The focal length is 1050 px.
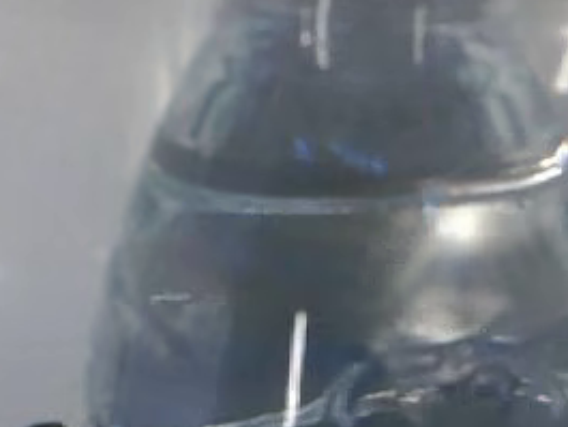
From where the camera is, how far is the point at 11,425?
159mm

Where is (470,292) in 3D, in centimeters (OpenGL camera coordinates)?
(2.4, -1.0, -13.4)

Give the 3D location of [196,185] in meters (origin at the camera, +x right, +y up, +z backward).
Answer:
(-0.011, 0.004, -0.138)

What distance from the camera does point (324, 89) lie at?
5.15 inches

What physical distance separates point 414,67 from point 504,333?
3.6 cm

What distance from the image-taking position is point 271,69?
0.430 feet

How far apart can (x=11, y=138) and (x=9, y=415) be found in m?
0.044

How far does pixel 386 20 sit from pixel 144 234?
0.043 m

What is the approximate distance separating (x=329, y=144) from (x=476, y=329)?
0.099ft

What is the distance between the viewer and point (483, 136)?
131 mm

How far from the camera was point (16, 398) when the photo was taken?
0.156 m

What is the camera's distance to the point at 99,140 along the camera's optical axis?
0.453 feet

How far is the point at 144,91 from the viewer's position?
13.4 centimetres

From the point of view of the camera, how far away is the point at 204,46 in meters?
0.131

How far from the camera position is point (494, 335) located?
5.30 inches

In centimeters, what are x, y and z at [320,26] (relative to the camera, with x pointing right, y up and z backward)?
(0.4, 2.3, -12.8)
